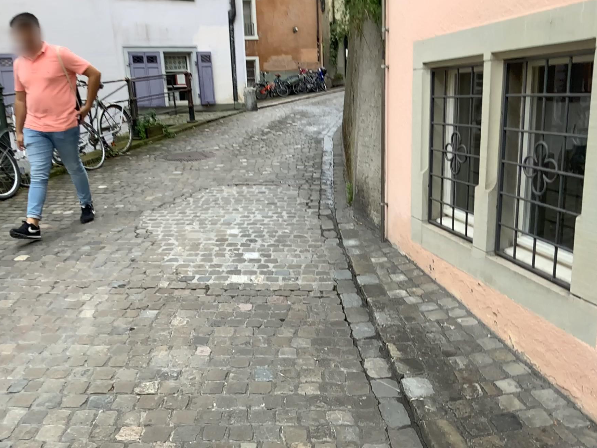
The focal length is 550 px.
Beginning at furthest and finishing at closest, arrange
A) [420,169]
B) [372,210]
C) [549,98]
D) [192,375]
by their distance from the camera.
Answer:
[372,210], [420,169], [192,375], [549,98]

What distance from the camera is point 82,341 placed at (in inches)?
106

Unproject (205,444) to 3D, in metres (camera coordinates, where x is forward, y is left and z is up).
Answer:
(2.00, 0.34, -0.81)

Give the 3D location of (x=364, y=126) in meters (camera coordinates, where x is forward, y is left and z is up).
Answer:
(4.24, -0.51, 0.76)

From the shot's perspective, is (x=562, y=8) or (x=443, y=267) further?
(x=443, y=267)

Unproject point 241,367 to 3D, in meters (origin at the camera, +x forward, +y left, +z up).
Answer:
(2.46, 0.26, -0.65)

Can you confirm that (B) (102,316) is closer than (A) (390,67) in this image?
Yes

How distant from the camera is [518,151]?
2548 mm

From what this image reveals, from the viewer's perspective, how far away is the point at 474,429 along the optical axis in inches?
78.0

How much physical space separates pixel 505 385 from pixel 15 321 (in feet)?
8.09

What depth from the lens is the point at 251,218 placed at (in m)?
4.43

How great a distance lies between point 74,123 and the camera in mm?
4330

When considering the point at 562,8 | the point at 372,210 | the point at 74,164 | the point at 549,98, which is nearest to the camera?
the point at 562,8

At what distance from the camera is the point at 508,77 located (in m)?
2.52

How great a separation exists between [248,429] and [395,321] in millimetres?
994

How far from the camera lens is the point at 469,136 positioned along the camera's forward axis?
2.91 metres

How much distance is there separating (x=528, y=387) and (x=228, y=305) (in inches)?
61.6

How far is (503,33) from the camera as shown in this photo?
2.29 m

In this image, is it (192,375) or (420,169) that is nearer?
(192,375)

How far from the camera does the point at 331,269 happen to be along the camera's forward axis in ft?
11.2

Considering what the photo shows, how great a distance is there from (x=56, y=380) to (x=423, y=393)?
5.19 ft

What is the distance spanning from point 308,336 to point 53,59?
9.61ft

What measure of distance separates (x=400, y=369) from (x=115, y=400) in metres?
1.21
